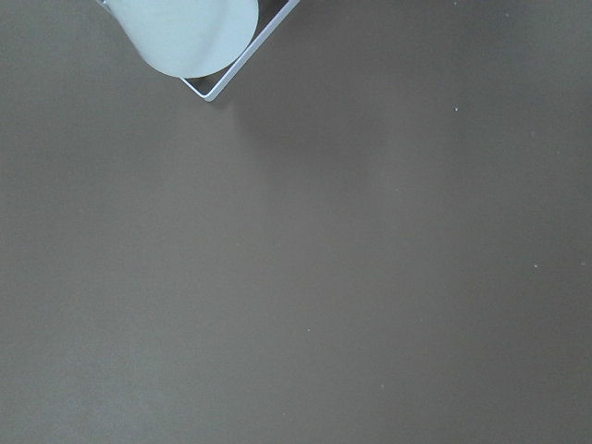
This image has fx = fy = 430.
For this image, determine the depth of point x=390, y=78.
a. 320 mm
b. 71 mm
c. 151 mm
d. 33 mm
a

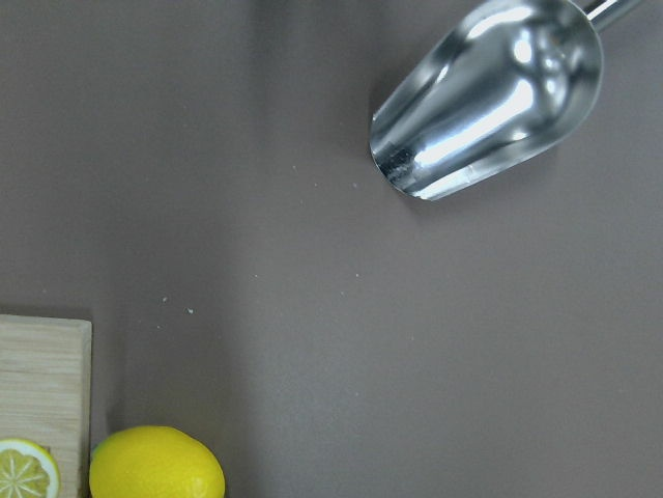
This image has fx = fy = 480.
For this image, determine the depth of point x=175, y=276.
a. 334 mm
b. 559 mm
a

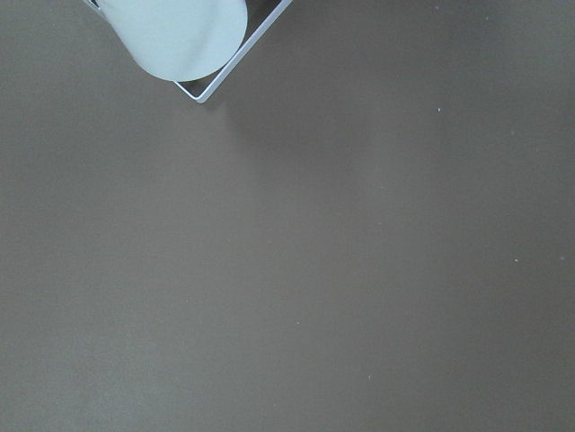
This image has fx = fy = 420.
For this image, determine the depth of point x=156, y=216.
a. 165 mm
b. 1418 mm
c. 338 mm
d. 693 mm
c

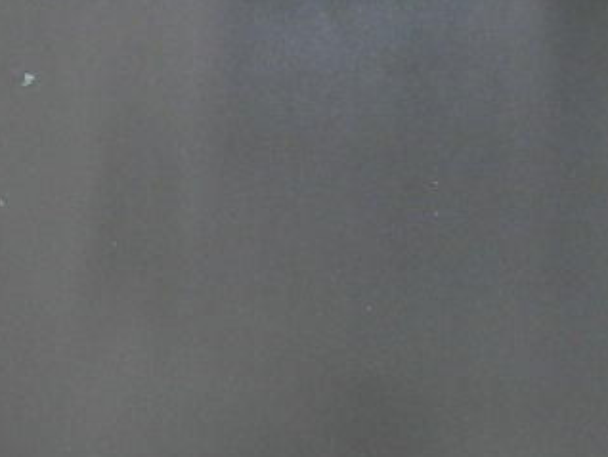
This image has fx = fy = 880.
For this image, determine the depth of point x=134, y=165.
a. 1674 mm
b. 3660 mm
c. 766 mm
d. 350 mm
d

